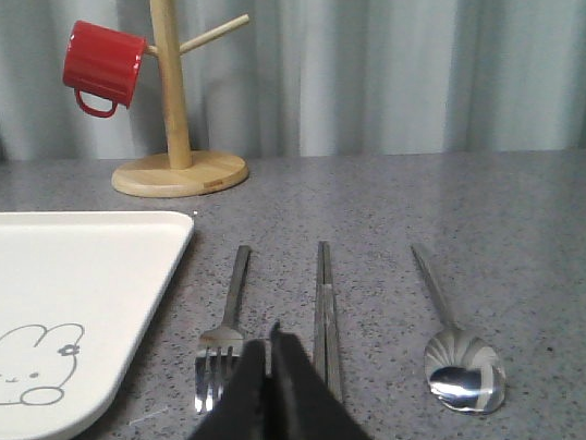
Question: Distance of the slim silver utensil @ (465, 373) from the lens? Round it.
Answer: ~25 centimetres

Question: Operator question: is the slim silver utensil @ (465, 373) to the gripper's left in this view?
Answer: no

